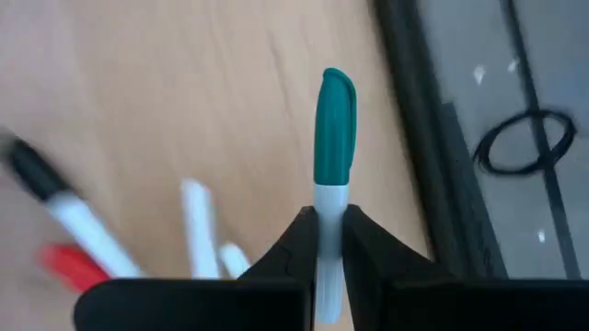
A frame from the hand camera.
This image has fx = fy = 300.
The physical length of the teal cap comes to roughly 4 cm.
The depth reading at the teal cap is 9 cm.
